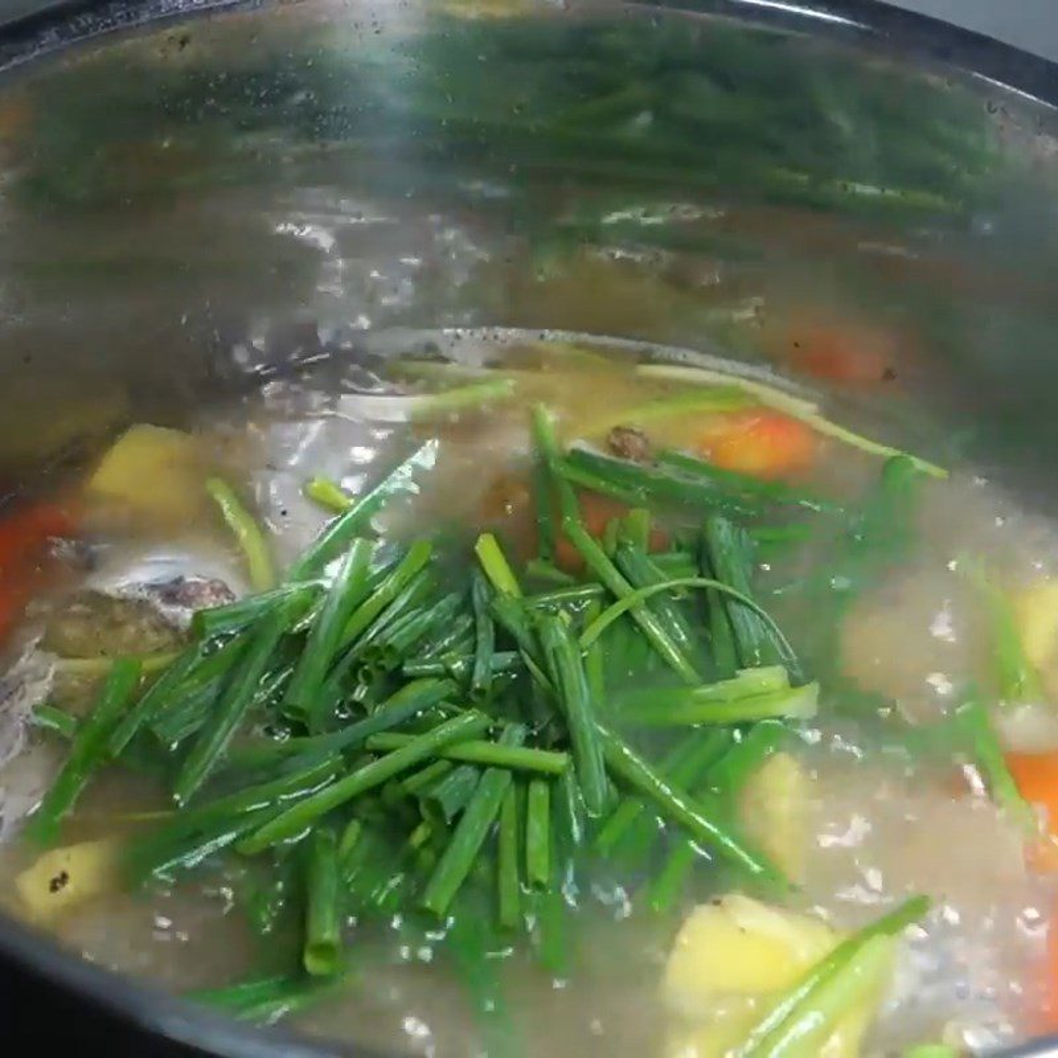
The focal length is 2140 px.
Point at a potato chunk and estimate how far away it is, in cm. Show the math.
Pixel: (150, 479)
Edge pixels: (86, 493), (204, 467)
Apparent size = sqrt((204 - 86)^2 + (493 - 467)^2) = 121 px
True size: about 3.0 cm
Depth = focal length * true size / apparent size = 2140 * 3.0 / 121 = 53.1 cm
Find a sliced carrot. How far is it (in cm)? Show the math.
Pixel: (758, 443)
Edge pixels: (698, 438), (816, 447)
Apparent size = sqrt((816 - 698)^2 + (447 - 438)^2) = 118 px
True size: about 3.0 cm
Depth = focal length * true size / apparent size = 2140 * 3.0 / 118 = 54.4 cm
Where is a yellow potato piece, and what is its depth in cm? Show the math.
Pixel: (739, 952)
Edge pixels: (665, 975), (828, 926)
Apparent size = sqrt((828 - 665)^2 + (975 - 926)^2) = 170 px
True size: about 3.4 cm
Depth = focal length * true size / apparent size = 2140 * 3.4 / 170 = 42.8 cm
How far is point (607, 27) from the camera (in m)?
0.483
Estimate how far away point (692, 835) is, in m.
0.433
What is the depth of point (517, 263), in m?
0.549
